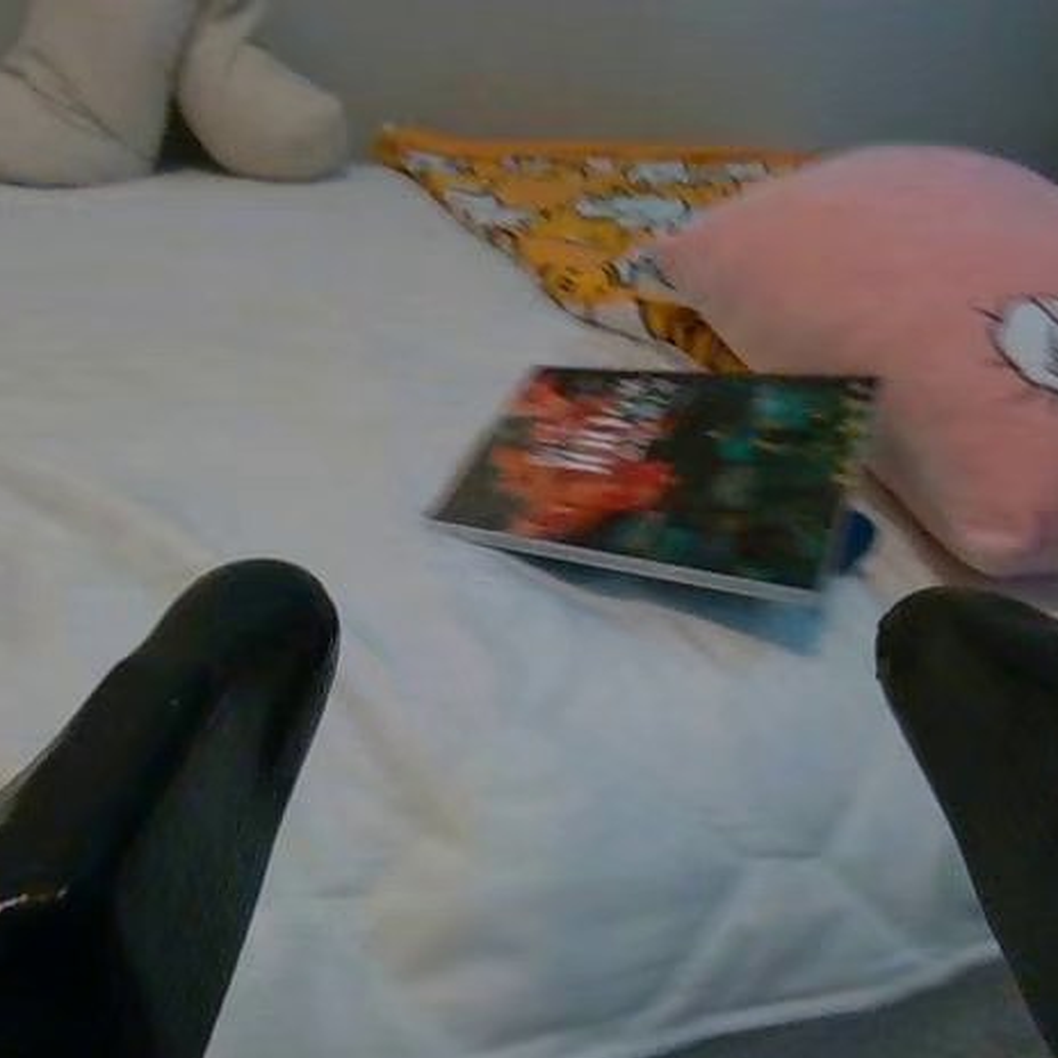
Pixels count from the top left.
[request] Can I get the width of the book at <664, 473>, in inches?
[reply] Around 7.9 inches, I'd say.
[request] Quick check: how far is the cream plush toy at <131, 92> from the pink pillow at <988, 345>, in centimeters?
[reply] Around 98.5 centimeters.
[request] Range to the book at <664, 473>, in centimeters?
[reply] 46.8 centimeters, roughly.
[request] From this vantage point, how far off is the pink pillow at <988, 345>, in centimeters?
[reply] 47.0 centimeters or so.
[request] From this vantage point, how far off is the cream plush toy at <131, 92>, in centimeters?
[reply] Approximately 104.2 centimeters.
